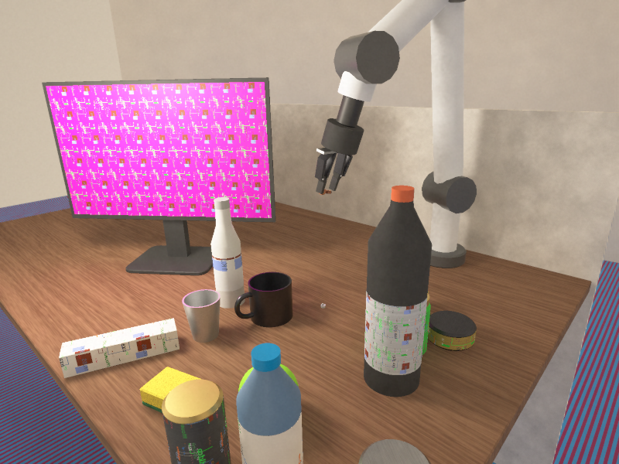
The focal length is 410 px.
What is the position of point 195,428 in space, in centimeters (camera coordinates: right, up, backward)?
(-11.9, -20.5, -42.6)

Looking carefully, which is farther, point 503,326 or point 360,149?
point 360,149

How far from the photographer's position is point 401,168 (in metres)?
1.21

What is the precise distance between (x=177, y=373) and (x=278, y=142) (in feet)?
3.52

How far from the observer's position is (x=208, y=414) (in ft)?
1.41

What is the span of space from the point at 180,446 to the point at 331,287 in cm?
55.5

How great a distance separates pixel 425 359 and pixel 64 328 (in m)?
0.69

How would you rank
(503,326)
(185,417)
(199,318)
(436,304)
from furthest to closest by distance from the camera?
(436,304) > (503,326) > (199,318) > (185,417)

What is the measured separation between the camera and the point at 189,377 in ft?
2.03

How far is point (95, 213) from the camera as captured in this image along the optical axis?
1.08 metres

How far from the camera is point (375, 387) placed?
0.62 metres

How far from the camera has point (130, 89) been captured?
3.136 ft

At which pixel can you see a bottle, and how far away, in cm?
(396, 298), 55.7 cm

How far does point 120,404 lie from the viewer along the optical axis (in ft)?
2.00

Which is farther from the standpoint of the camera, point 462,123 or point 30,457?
point 30,457

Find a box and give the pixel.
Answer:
[117,347]

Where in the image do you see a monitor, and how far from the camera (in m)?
(165, 157), 1.003 m

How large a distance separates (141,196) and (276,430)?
80.5 centimetres

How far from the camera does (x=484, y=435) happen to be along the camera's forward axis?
21.41 inches

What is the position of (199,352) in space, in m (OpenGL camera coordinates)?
(-0.196, -0.214, -0.725)
